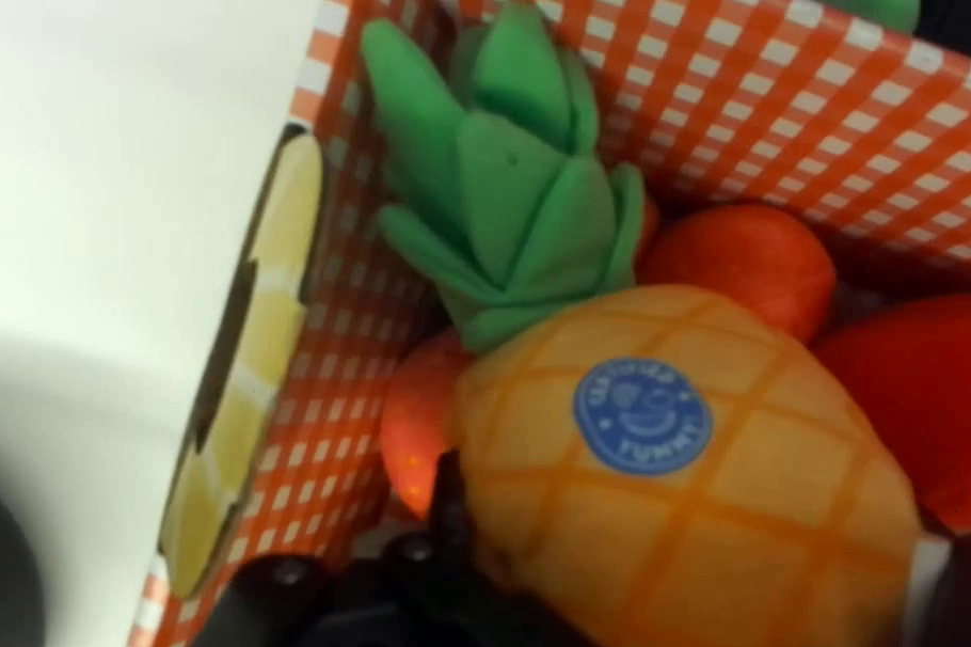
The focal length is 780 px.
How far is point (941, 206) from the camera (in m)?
0.167
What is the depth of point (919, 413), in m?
0.174
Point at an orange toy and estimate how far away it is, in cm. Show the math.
Position in the image: (743, 252)
Edges: (663, 230), (832, 290)
Size in pixels = √((832 - 663)² + (290 - 230)²) = 179 px
Actual size ≈ 4.2 cm
Depth = focal length · actual size / size in pixels = 780 · 4.2 / 179 = 18.3 cm
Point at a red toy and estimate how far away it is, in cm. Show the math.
Position in the image: (415, 441)
Edges: (399, 497), (440, 334)
Size in pixels = √((440 - 399)² + (497 - 334)²) = 168 px
Actual size ≈ 4.2 cm
Depth = focal length · actual size / size in pixels = 780 · 4.2 / 168 = 19.5 cm
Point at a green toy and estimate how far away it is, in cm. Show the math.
Position in the image: (510, 222)
Edges: (400, 199), (597, 111)
Size in pixels = √((597 - 400)² + (199 - 111)²) = 216 px
Actual size ≈ 4.2 cm
Depth = focal length · actual size / size in pixels = 780 · 4.2 / 216 = 15.2 cm
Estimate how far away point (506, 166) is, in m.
0.141
